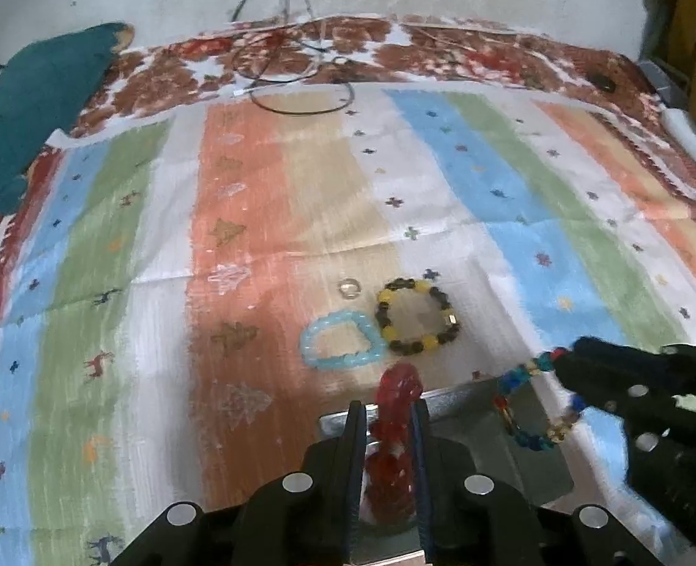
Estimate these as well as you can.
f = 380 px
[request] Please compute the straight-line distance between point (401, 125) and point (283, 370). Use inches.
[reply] 17.1 inches
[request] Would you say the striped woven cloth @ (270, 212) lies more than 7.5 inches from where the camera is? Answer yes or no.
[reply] Yes
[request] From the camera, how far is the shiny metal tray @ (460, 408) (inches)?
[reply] 9.5 inches
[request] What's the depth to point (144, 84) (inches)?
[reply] 26.0 inches
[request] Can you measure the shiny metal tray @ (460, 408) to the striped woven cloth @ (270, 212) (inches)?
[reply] 11.4 inches
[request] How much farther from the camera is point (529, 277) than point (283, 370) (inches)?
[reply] 2.8 inches
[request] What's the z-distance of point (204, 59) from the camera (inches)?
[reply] 27.9 inches
